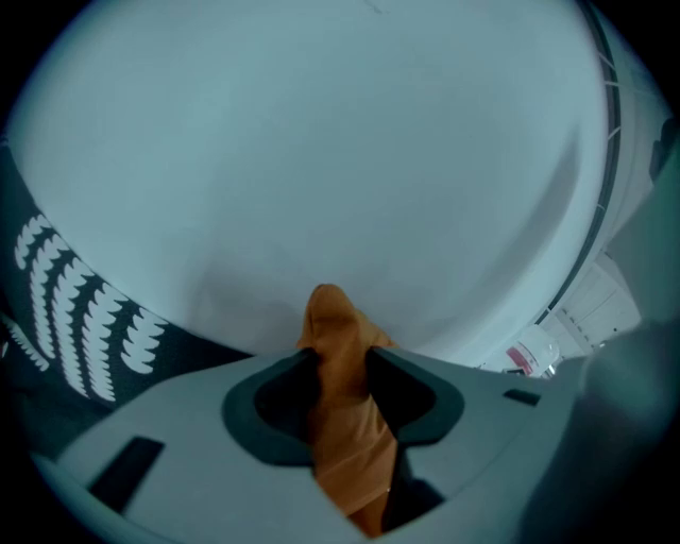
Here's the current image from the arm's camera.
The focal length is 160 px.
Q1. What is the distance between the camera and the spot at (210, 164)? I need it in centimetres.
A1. 7.6 cm

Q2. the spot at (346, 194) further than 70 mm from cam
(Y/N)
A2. Y

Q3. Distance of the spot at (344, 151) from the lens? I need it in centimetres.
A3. 9.2 cm

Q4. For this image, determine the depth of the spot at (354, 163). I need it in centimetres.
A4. 9.7 cm

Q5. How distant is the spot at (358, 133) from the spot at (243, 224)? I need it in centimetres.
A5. 10.1 cm

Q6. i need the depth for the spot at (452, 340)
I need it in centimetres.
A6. 36.2 cm

